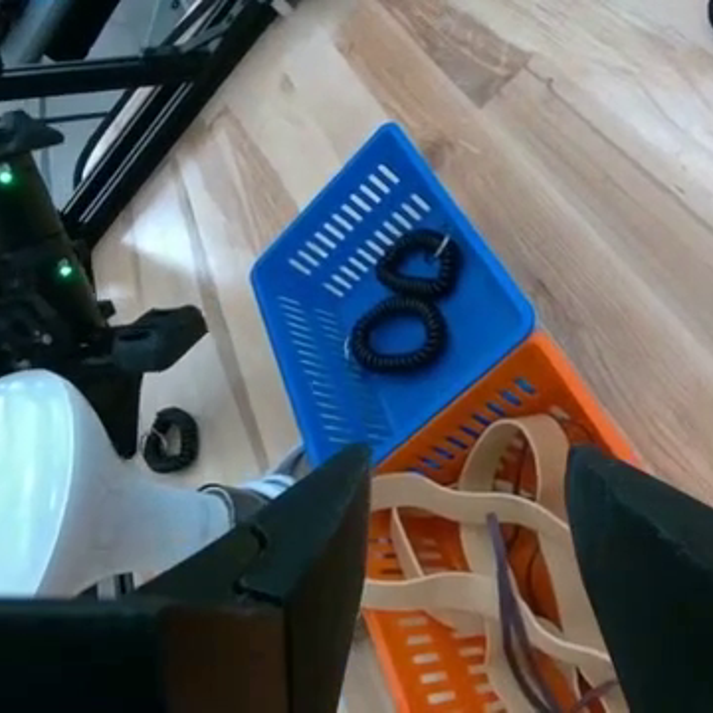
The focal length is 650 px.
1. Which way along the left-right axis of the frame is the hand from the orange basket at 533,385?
Left.
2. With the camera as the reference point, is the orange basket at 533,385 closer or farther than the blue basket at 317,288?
Closer.
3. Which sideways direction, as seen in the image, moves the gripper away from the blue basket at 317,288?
Right.
